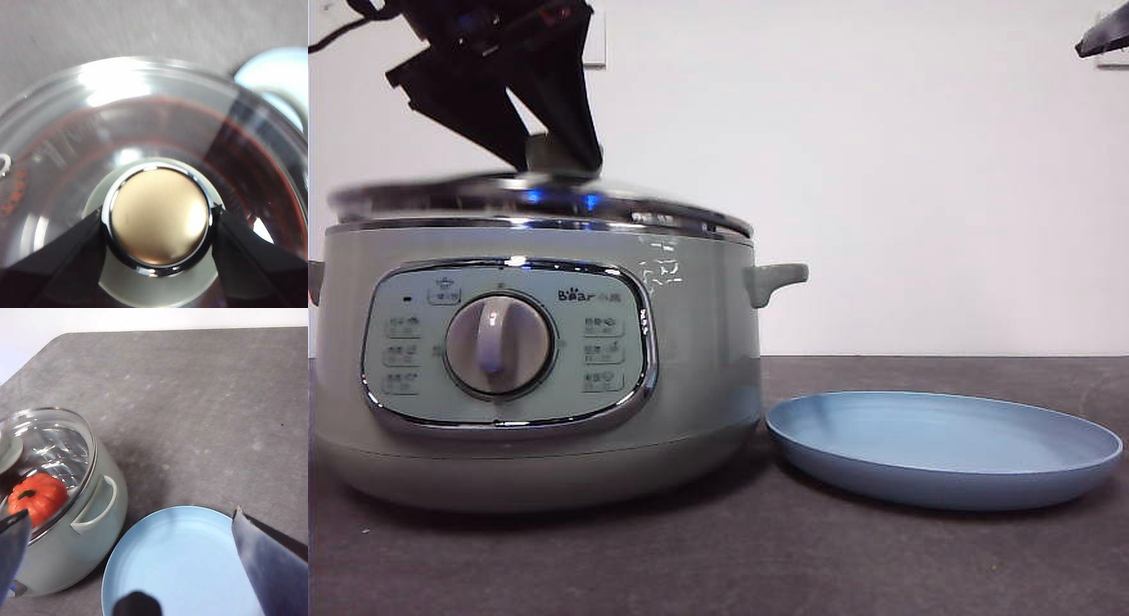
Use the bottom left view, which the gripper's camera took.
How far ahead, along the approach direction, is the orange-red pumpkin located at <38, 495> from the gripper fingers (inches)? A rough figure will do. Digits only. 9
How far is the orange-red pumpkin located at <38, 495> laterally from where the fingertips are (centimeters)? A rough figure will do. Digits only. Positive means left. 12
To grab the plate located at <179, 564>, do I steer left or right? right
